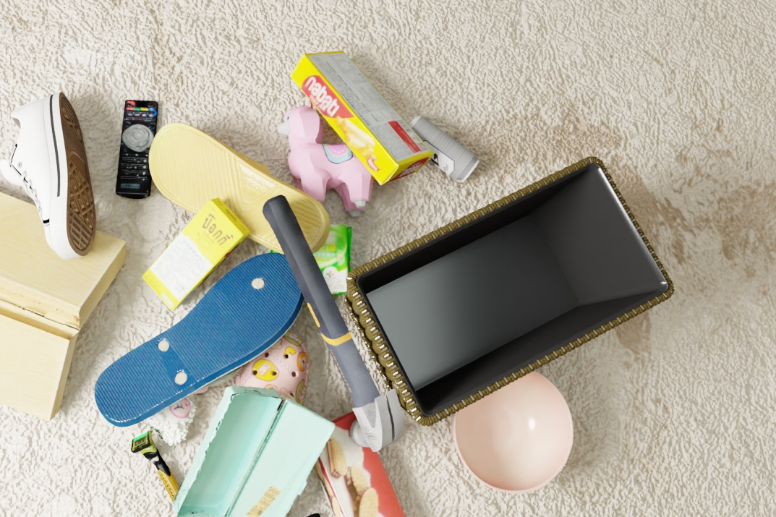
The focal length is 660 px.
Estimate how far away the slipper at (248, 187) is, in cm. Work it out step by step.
Opposite edges: (150, 147), (323, 244)
True size parallel to the image plane ≈ 25.8 cm
Size in pixels = √((323 - 150)² + (244 - 147)²) = 198 px
Distance = focal length · true size / size in pixels = 660 · 25.8 / 198 = 86.0 cm
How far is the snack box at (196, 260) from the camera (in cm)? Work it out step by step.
Opposite edges: (233, 212), (155, 292)
True size parallel to the image plane ≈ 14.0 cm
Size in pixels = √((233 - 155)² + (292 - 212)²) = 112 px
Distance = focal length · true size / size in pixels = 660 · 14.0 / 112 = 82.5 cm
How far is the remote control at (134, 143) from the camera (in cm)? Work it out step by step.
Opposite edges: (141, 100), (132, 198)
True size parallel to the image plane ≈ 13.3 cm
Size in pixels = √((141 - 132)² + (198 - 100)²) = 98 px
Distance = focal length · true size / size in pixels = 660 · 13.3 / 98 = 89.6 cm
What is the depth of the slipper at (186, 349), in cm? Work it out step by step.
Opposite edges: (107, 419), (292, 273)
True size parallel to the image plane ≈ 29.1 cm
Size in pixels = √((292 - 107)² + (419 - 273)²) = 236 px
Distance = focal length · true size / size in pixels = 660 · 29.1 / 236 = 81.4 cm
